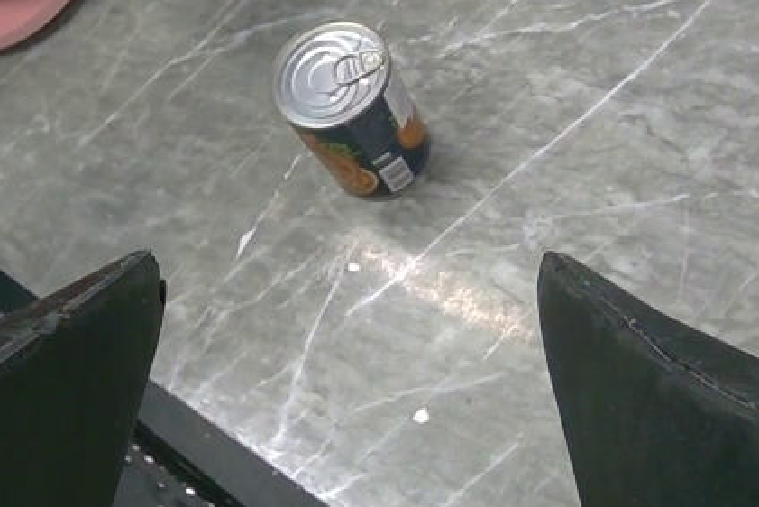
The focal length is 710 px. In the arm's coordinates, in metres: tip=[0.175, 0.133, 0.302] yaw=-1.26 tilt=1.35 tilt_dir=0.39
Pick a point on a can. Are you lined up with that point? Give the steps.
Can: at (336, 85)
Going straight down, the gripper lands at: (532, 434)
Gap right in the image: about -0.081 m
Gap up in the image: about 0.182 m
Image right, in the arm's axes = (cos(yaw), sin(yaw)) = (cos(-1.26), sin(-1.26)) = (0.306, -0.952)
Image up, in the arm's axes = (-sin(yaw), cos(yaw)) = (0.952, 0.306)
Move = gap right * image right + gap up * image up = -0.081 * (0.306, -0.952) + 0.182 * (0.952, 0.306) = (0.148, 0.133) m
Target = tip + move = (0.175, 0.133) + (0.148, 0.133) = (0.323, 0.266) m
Length of the move = sqrt(0.148^2 + 0.133^2) = 0.199 m
Lined up (within 0.02 m)? 0.199 >= 0.02, so no
